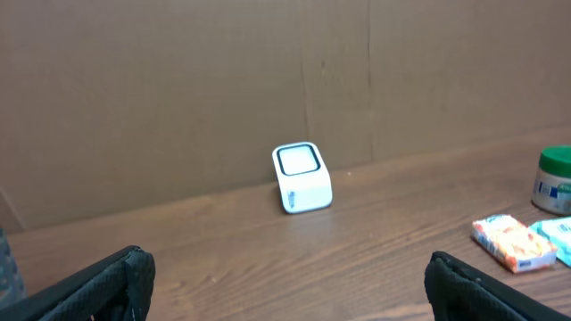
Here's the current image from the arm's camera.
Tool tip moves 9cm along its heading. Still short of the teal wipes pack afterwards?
Yes

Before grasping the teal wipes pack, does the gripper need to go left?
No

